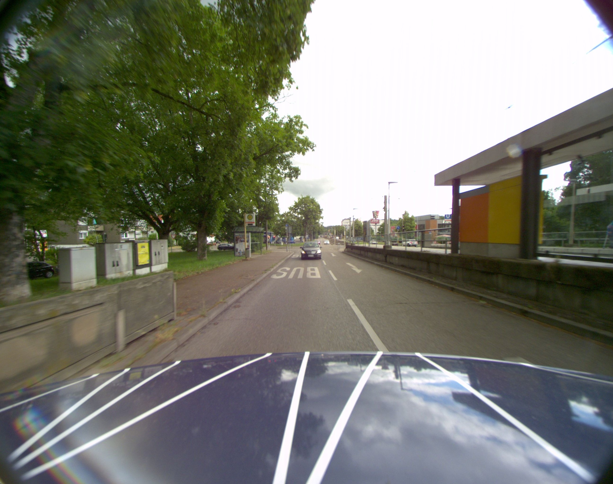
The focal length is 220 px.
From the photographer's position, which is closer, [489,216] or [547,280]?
[547,280]

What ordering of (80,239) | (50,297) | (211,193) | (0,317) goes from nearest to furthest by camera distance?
(0,317) → (50,297) → (211,193) → (80,239)

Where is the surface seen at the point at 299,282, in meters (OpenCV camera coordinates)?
(-0.33, 1.59, 9.12)

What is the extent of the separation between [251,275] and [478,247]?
8.63 meters

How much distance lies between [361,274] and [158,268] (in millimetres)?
9504

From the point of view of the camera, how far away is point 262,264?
48.1 ft

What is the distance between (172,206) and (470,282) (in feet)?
46.5

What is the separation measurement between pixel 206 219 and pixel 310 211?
1921 inches

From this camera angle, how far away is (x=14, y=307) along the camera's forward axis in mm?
4087

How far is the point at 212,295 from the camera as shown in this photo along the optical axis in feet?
21.3

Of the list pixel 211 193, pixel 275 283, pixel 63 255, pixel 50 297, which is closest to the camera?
pixel 63 255

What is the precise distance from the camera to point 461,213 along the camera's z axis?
671 cm

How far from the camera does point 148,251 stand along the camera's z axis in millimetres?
9005

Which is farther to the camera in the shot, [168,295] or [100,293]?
[100,293]

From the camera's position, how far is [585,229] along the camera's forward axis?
3595 centimetres

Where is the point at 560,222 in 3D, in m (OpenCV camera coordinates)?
(33.56, -2.91, 28.62)

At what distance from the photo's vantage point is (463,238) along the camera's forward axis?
21.8ft

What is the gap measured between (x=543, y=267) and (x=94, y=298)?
424 inches

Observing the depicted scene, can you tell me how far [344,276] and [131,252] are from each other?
8790 millimetres

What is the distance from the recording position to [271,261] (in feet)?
55.8

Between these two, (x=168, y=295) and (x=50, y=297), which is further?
(x=50, y=297)

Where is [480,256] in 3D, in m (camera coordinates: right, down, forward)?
(4.81, 0.32, 6.00)

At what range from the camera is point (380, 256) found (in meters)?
14.0
